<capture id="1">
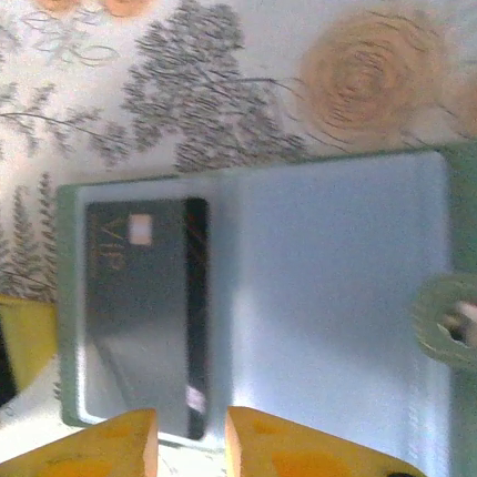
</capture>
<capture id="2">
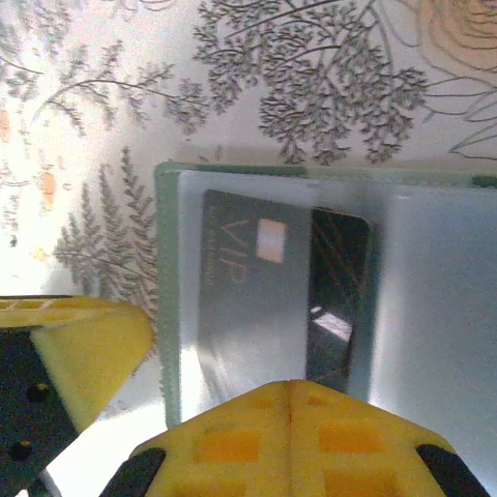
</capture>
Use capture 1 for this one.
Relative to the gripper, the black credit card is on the left.
